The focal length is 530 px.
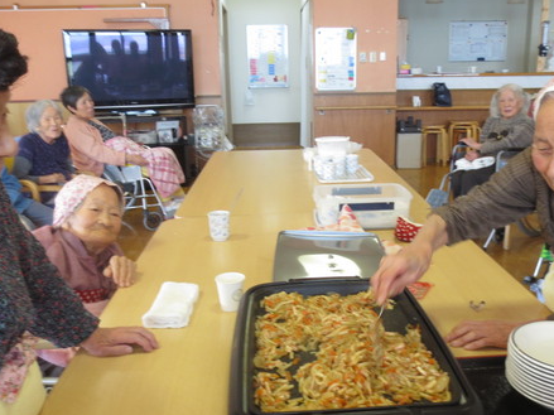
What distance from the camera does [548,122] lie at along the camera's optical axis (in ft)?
3.74

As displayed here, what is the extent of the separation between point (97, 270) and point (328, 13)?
229 inches

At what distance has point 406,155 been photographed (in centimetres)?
748

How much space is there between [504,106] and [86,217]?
3.78 metres

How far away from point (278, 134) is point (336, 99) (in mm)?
3168

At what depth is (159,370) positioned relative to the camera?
1.18m

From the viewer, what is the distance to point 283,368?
1.07 m

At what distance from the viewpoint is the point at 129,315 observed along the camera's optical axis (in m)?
1.45

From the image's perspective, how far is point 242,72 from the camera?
989cm

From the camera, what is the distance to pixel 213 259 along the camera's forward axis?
1844 mm

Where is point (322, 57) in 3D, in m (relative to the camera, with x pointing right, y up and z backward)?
(0.60, 1.97, -6.94)

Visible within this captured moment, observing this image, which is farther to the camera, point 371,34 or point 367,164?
point 371,34

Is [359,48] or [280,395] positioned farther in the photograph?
[359,48]

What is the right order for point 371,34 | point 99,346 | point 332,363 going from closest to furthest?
point 332,363
point 99,346
point 371,34

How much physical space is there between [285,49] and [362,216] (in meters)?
8.24

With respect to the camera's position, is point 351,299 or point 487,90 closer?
point 351,299

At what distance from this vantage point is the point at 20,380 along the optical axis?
1.04m

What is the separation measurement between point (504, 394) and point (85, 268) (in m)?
1.44

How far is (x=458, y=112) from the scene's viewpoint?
25.4 ft

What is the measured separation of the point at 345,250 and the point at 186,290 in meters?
0.51

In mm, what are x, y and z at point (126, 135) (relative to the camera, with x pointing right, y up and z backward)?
(-1817, 873, -6553)

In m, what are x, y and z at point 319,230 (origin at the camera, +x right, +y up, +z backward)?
(0.15, -0.08, -1.86)

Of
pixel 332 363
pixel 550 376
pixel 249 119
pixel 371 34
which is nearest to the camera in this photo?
pixel 550 376
